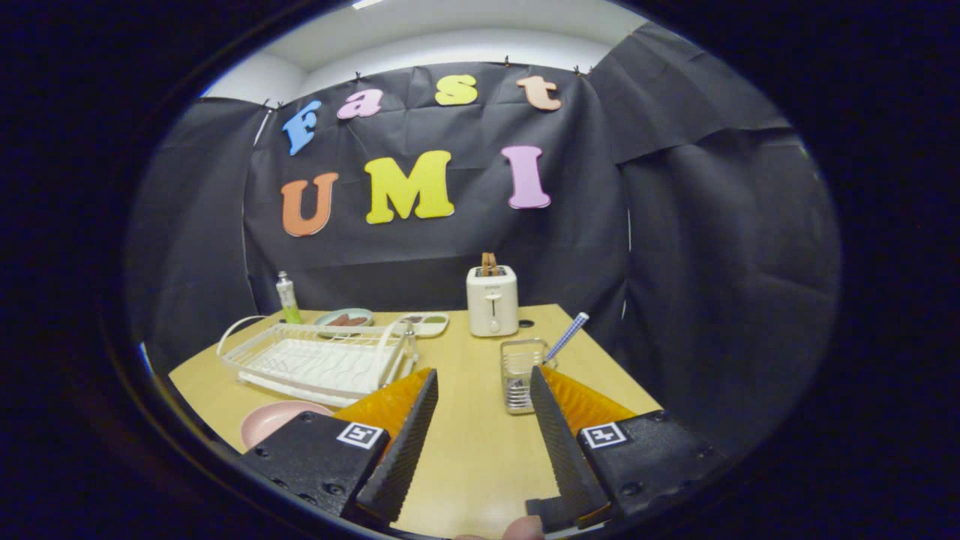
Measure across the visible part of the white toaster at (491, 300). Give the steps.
Physical span ≈ 12.1 cm
Opposite edges: (467, 302), (517, 299)
Apparent span = √((517 - 467)² + (302 - 299)²) = 50 px
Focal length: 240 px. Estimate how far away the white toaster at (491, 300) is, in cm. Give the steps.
Distance from the camera = focal length · physical span / apparent span = 240 · 12.1 / 50 = 58.1 cm
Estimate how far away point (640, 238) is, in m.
0.82
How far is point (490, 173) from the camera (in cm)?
86.3
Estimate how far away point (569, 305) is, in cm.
97.3
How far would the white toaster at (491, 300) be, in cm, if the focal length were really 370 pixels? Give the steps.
Distance from the camera = focal length · physical span / apparent span = 370 · 12.1 / 50 = 89.5 cm
